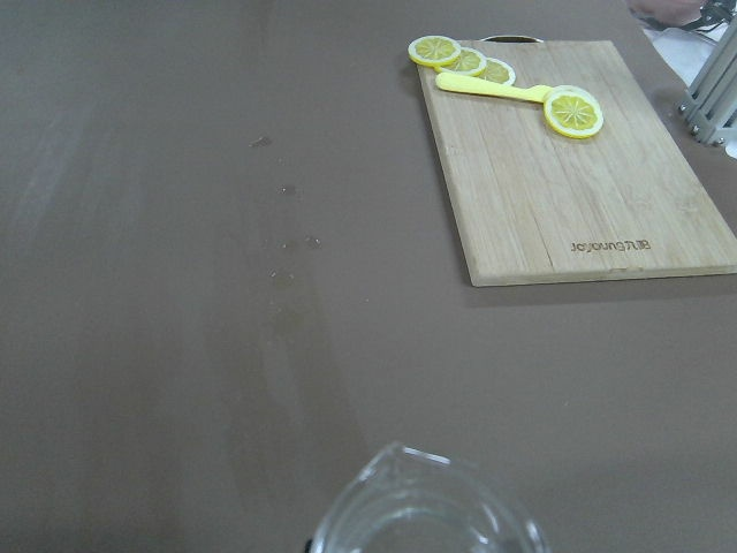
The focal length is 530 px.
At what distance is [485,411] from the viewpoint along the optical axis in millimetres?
369

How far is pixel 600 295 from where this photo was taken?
0.435 metres

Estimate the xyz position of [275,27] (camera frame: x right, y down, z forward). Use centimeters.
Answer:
(-11.1, -29.4, 63.1)

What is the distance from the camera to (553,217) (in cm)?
46.0

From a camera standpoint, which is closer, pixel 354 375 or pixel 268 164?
pixel 354 375

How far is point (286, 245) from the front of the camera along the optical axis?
0.441m

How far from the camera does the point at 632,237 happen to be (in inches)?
17.80

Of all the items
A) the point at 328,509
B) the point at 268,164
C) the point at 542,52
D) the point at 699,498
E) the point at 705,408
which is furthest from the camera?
the point at 542,52

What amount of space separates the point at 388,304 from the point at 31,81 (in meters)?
0.438

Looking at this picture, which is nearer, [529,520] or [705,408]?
[529,520]

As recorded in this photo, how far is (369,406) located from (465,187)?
8.60 inches

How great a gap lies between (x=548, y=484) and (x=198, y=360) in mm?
250

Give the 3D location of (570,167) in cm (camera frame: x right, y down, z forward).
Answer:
(18.8, -10.0, 49.9)

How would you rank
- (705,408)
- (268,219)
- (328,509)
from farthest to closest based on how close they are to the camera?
(268,219) > (705,408) > (328,509)

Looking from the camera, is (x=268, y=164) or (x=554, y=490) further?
(x=268, y=164)

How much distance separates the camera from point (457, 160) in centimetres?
49.4

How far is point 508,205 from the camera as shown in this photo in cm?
46.5

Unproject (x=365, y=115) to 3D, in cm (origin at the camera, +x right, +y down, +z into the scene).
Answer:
(-0.4, -16.3, 54.7)

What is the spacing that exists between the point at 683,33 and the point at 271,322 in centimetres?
81.4

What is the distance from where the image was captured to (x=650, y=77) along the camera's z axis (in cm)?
61.8

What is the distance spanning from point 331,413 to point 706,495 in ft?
0.828

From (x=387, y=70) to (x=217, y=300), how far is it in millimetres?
341

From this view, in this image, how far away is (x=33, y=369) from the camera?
362 mm
